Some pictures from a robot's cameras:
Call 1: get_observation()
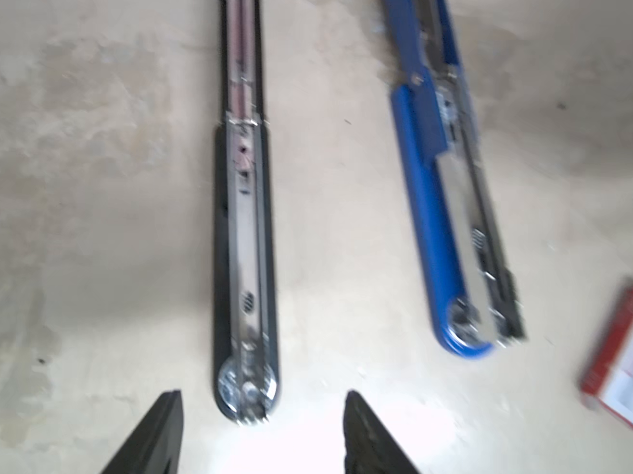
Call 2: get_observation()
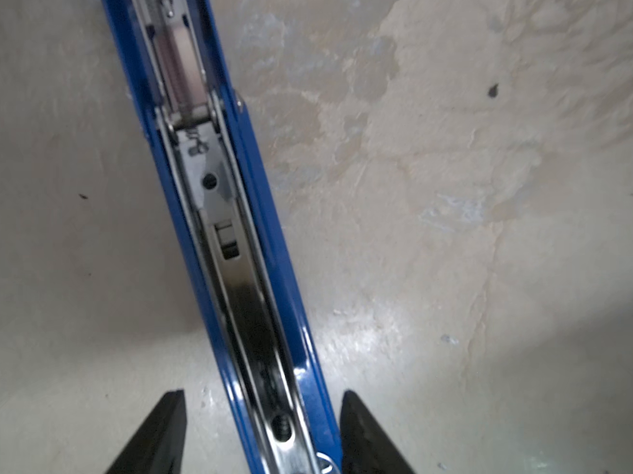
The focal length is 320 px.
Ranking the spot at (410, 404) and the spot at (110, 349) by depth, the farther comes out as the spot at (410, 404).
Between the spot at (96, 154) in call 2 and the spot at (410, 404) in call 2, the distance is 14.5 cm.
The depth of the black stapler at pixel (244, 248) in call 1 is 16.1 cm.
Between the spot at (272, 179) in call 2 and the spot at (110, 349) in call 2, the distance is 8.1 cm.
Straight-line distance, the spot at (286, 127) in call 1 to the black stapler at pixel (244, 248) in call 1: 7.6 cm.
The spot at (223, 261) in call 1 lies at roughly 15.6 cm from the camera.
